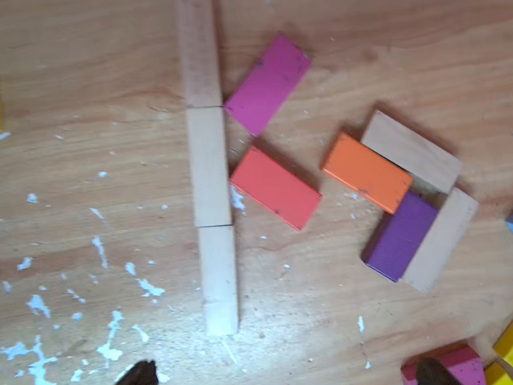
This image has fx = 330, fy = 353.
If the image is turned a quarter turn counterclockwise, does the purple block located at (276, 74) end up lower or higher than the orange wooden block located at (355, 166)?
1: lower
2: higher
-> 1: lower
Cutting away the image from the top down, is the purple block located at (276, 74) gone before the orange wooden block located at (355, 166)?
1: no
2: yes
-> 2: yes
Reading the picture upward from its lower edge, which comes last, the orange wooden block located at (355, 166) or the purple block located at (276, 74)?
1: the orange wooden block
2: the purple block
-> 2: the purple block
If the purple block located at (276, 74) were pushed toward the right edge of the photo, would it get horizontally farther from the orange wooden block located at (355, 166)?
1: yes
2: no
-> 2: no
